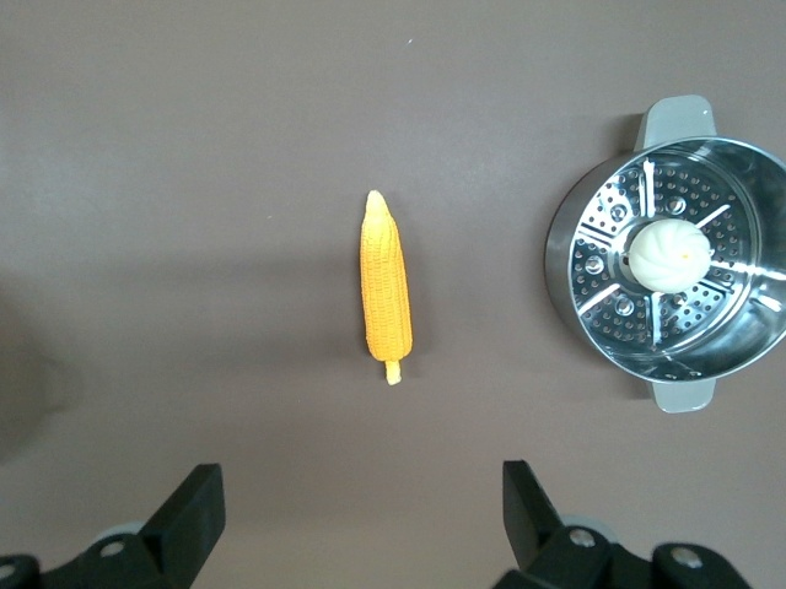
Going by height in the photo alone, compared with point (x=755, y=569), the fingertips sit higher.
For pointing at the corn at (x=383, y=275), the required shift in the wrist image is up.
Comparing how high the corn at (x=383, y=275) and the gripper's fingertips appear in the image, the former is higher.
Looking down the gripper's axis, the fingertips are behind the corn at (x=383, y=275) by 0.334 metres.
